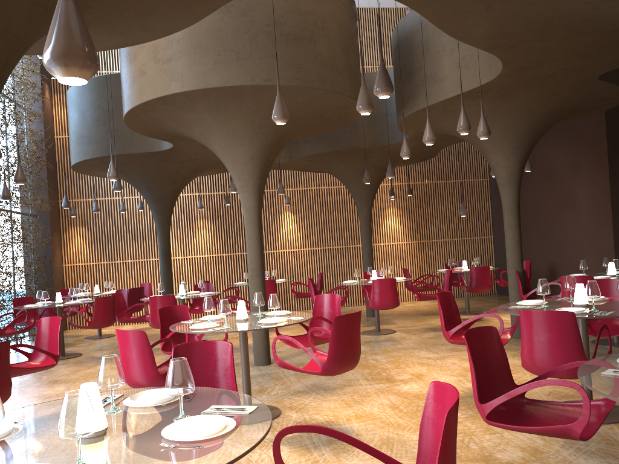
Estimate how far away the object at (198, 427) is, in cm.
242.5
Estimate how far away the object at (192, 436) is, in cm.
242.5
